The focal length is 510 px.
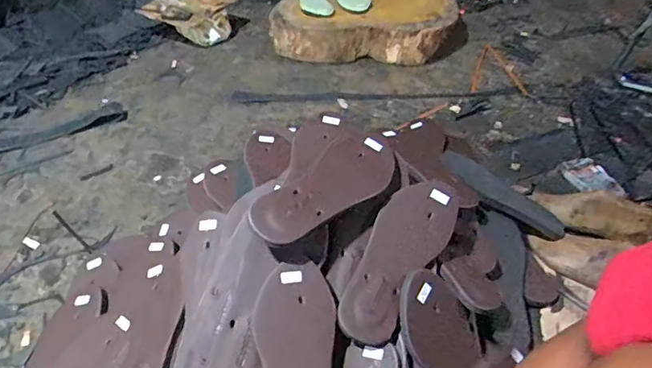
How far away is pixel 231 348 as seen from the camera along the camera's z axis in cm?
58.2

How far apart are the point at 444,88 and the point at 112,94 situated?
826mm

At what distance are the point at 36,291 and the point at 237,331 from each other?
480 mm

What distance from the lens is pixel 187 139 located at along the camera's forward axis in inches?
44.31

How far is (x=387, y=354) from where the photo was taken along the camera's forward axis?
0.609 metres

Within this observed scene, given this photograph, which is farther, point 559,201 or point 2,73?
point 2,73

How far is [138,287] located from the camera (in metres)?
0.726

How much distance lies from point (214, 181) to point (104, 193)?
329mm

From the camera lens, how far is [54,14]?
147.7 cm

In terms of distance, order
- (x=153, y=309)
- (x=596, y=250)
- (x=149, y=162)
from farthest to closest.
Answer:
(x=149, y=162) > (x=596, y=250) > (x=153, y=309)

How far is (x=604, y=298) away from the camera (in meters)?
0.385

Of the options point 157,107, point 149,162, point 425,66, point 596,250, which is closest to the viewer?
point 596,250

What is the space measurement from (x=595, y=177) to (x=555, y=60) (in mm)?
519

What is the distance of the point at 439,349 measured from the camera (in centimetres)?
62.8

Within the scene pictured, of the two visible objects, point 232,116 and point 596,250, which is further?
point 232,116

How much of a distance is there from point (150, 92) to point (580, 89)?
1077 millimetres

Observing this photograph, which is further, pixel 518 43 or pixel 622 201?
pixel 518 43

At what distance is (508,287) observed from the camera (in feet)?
2.438

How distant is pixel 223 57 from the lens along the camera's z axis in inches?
53.24

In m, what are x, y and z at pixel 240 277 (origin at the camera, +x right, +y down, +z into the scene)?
(-0.101, 0.110, 0.597)

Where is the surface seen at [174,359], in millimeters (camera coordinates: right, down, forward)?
(-186, 215, 619)

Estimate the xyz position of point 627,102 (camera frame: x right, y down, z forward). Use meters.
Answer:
(0.711, -0.191, 1.190)

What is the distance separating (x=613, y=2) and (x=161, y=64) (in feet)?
4.603
